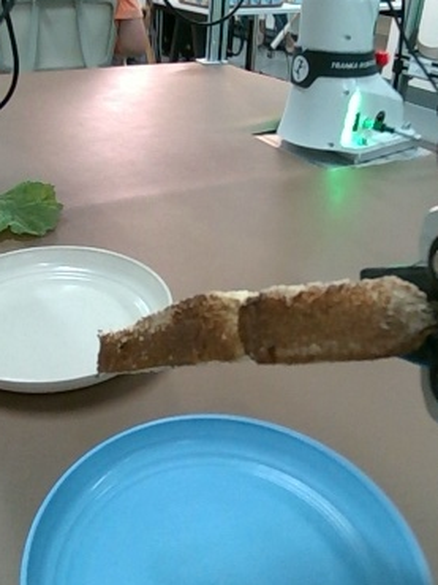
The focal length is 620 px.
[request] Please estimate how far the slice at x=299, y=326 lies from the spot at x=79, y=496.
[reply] 26.7 cm
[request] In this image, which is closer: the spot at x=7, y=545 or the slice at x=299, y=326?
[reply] the slice at x=299, y=326
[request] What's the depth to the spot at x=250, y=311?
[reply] 13.0 cm
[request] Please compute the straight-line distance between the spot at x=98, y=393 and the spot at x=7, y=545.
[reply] 13.6 cm
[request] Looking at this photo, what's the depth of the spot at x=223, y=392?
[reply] 46.2 cm
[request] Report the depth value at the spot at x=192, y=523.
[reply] 34.8 cm
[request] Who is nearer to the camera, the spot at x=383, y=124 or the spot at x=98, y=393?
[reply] the spot at x=98, y=393
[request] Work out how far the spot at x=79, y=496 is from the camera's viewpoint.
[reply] 34.9 cm
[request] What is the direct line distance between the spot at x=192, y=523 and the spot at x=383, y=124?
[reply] 77.1 cm
